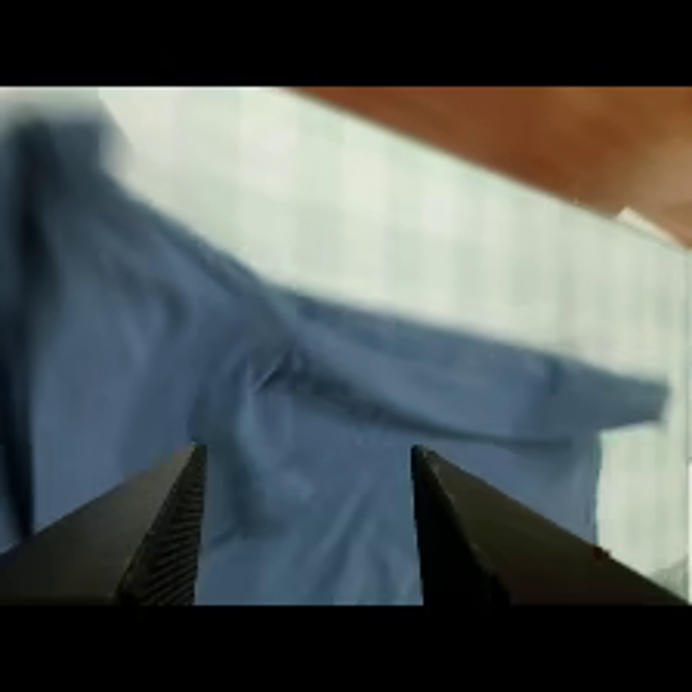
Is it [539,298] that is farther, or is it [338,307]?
[539,298]

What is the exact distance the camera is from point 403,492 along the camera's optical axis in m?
0.469

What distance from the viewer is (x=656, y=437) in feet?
2.506

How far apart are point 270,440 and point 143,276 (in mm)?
111

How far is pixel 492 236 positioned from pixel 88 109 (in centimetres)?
31.9

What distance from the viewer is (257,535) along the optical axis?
38.4 cm

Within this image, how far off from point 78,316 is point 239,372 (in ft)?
0.298

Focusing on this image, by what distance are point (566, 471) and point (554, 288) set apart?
154mm

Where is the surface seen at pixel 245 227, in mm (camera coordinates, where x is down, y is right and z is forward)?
(-66, -39, 376)

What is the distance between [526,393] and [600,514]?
0.174 m

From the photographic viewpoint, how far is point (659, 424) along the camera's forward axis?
2.525 ft

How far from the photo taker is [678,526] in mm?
806

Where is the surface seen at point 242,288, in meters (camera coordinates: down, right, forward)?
(-0.035, -0.040, 0.376)

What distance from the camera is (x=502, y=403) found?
552 mm

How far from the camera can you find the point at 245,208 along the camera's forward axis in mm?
376

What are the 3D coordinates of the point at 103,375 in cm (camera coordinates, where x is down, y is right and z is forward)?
(0.7, -9.5, 32.1)

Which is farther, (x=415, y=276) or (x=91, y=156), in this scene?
(x=415, y=276)

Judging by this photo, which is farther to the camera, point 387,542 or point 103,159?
point 387,542

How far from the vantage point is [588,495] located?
0.654 m

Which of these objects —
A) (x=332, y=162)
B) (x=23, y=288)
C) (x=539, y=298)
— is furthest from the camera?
(x=539, y=298)

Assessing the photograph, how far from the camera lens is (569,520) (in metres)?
0.631

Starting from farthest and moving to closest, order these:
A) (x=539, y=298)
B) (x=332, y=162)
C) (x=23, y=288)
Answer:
(x=539, y=298)
(x=332, y=162)
(x=23, y=288)

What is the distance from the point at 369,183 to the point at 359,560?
22.5cm
